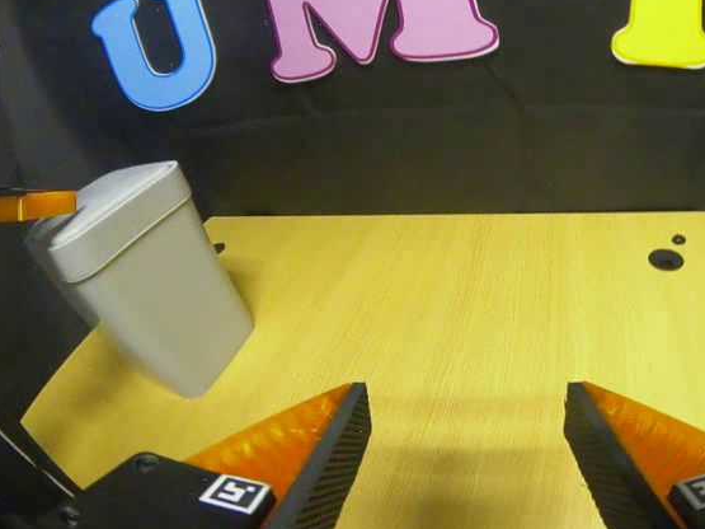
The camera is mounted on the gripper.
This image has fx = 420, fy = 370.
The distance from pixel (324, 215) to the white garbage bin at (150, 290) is 45 cm.
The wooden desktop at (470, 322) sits 51 cm from the camera.
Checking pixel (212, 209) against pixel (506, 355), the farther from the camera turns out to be pixel (212, 209).
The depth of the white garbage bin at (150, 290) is 45 cm.
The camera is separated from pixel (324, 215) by 83 cm.
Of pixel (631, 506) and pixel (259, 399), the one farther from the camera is pixel (259, 399).
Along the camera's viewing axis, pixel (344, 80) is 56 cm out.
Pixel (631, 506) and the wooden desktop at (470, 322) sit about 45 cm from each other.
